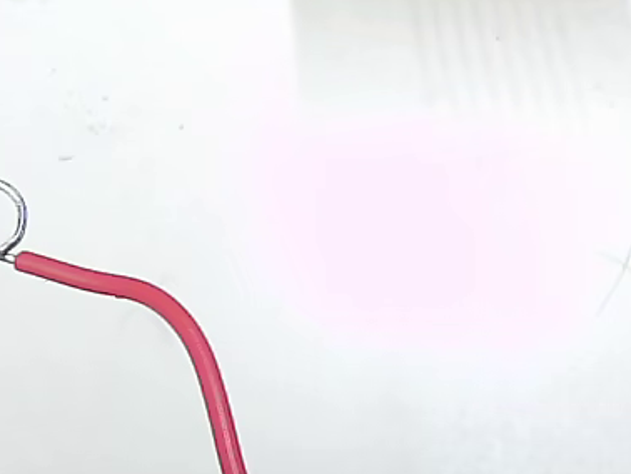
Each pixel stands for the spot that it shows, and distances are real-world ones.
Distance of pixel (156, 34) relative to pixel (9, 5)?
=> Roughly 4.3 centimetres.
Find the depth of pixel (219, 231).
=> Roughly 26.3 centimetres.
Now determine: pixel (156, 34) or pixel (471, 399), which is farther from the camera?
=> Pixel (156, 34).
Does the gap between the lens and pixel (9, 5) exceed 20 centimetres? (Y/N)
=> Y.
